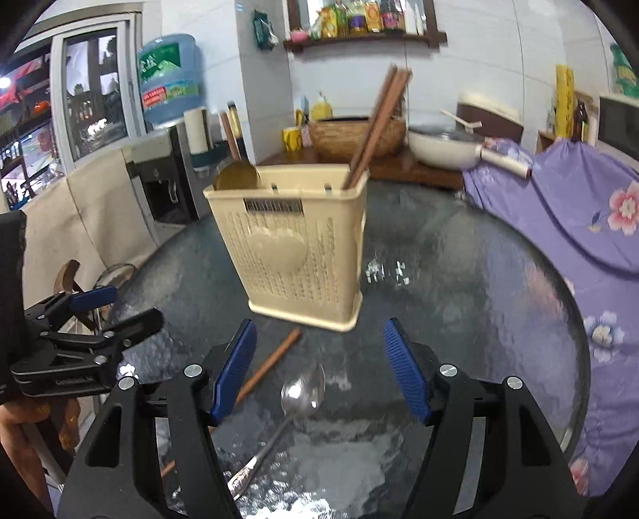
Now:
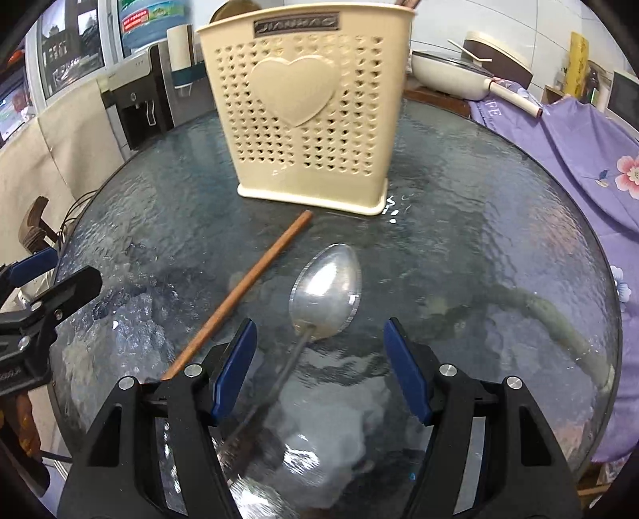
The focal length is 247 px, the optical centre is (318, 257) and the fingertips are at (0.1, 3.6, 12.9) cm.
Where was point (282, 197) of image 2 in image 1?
[280, 315]
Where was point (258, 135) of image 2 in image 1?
[258, 272]
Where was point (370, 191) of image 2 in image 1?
[342, 314]
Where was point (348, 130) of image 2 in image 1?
[319, 276]
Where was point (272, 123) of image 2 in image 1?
[267, 268]
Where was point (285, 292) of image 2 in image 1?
[279, 389]
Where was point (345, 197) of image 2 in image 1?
[325, 317]
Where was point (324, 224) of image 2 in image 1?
[310, 339]
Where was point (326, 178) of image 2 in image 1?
[310, 304]
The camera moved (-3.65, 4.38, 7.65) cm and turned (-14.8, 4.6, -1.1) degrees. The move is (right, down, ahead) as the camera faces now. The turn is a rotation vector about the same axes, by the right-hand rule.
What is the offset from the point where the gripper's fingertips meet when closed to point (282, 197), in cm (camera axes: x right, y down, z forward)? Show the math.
Same point in image 1: (280, 315)
Lens distortion: too large to triangulate
Depth ~ 20.7 cm
Right of the camera ~ -3.2 cm
Down from the camera ~ -5.2 cm
From the fingertips = (right, down, depth) - fingertips = (-3.2, -5.2, 20.7) - (0.1, 3.6, 12.9) = (-3.3, -8.8, 7.8) cm
Between the fingers? no
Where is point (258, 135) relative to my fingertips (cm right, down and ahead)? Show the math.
Same point in image 1: (258, 272)
Lens distortion: too large to triangulate
Depth ~ 16.9 cm
Right of the camera ~ -4.7 cm
Down from the camera ~ -9.4 cm
From the fingertips = (right, down, depth) - fingertips = (-4.7, -9.4, 16.9) - (0.1, 3.6, 12.9) = (-4.8, -13.0, 4.0) cm
Between the fingers? no
